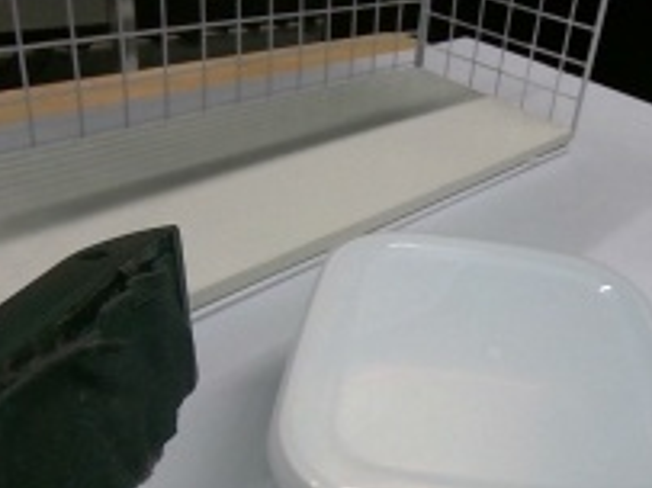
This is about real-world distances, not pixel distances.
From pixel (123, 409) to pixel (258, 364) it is 21 cm.
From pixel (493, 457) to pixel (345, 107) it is 35 cm.
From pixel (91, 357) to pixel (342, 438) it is 11 cm.
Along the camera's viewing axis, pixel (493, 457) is 17 cm out.
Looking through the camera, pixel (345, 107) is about 49 cm away.
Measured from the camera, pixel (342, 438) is 17 cm away.
